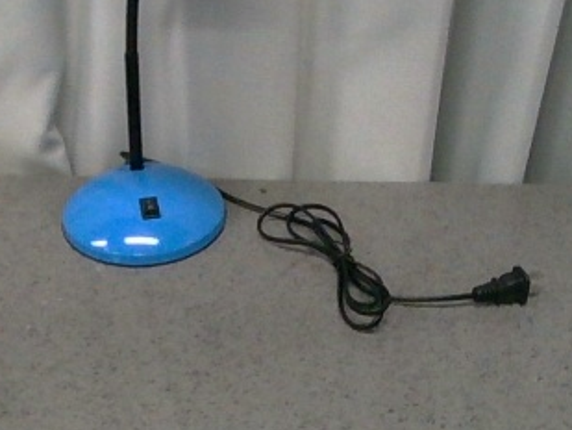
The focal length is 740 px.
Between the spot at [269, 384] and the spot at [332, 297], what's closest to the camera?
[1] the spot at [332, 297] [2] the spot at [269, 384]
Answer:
[2]
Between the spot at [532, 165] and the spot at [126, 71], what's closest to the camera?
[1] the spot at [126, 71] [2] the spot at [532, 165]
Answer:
[1]
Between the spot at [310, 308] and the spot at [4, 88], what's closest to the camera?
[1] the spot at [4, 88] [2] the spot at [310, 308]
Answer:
[2]
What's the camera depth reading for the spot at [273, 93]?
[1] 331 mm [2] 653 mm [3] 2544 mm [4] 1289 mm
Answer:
[2]
